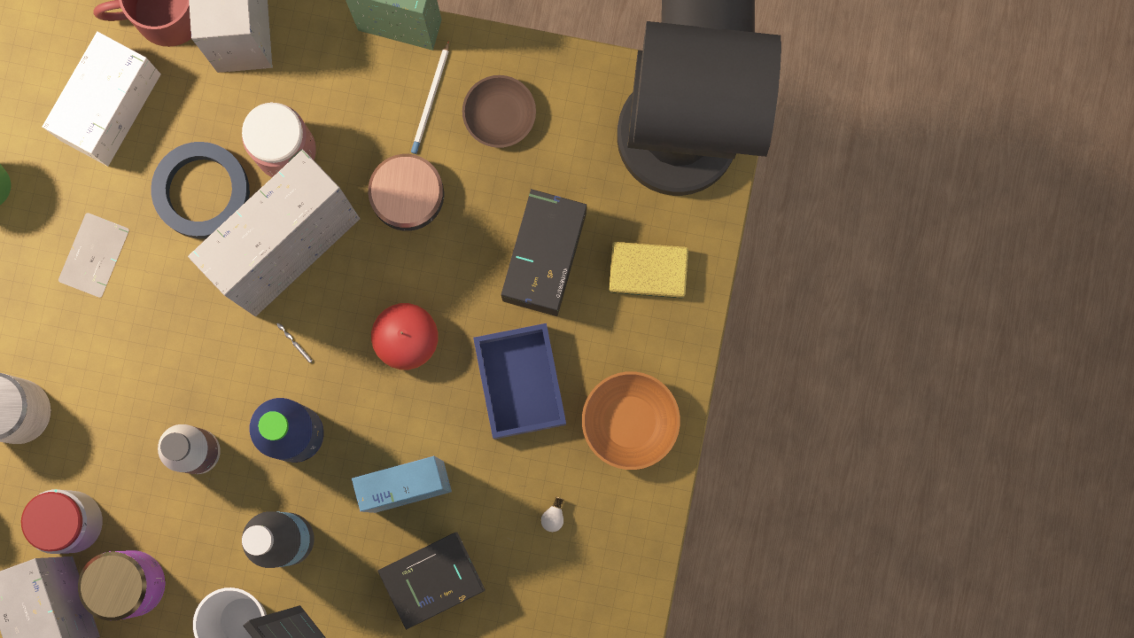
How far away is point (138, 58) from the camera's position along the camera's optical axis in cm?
224.5

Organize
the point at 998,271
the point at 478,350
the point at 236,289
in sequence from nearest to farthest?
the point at 236,289, the point at 478,350, the point at 998,271

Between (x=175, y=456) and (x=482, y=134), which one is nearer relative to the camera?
(x=175, y=456)

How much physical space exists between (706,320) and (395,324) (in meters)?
0.36

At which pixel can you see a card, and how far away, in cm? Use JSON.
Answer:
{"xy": [93, 255], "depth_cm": 230.5}

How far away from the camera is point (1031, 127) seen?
128.32 inches

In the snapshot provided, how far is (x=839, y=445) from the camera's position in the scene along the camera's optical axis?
3205mm

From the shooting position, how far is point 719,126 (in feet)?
5.54

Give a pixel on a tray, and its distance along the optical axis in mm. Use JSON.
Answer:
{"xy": [519, 381], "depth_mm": 2289}

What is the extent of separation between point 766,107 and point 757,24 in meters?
1.63

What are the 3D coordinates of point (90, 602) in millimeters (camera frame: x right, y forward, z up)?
(-511, 2156, -304)

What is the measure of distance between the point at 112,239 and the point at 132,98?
0.17 meters

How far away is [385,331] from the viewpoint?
2.23m

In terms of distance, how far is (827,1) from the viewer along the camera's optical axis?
3280 mm

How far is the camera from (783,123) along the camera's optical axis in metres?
3.26

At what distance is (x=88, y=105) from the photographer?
7.348 feet

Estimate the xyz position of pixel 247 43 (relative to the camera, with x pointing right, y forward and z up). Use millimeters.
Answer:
(-351, 2209, 303)

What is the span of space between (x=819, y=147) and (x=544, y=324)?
1.12 m

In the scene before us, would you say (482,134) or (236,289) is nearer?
(236,289)
